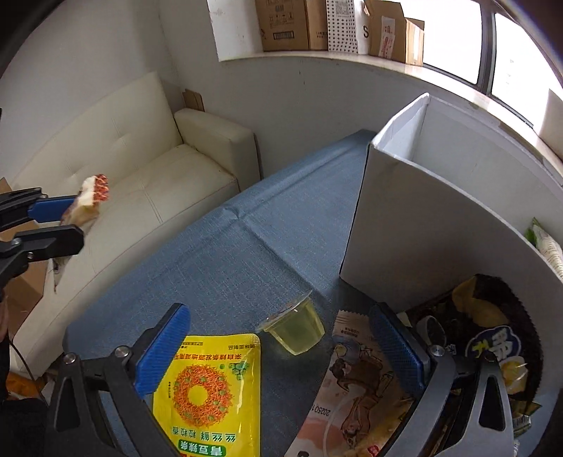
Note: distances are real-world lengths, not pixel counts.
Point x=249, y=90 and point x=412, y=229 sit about 63.9 centimeters from each other.
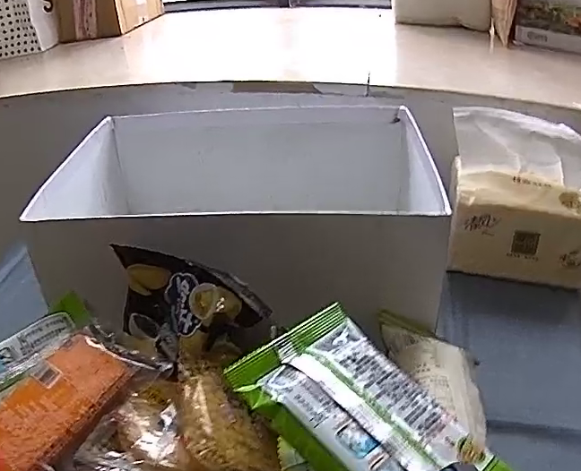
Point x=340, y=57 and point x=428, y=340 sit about 41.7 centimeters from each other.
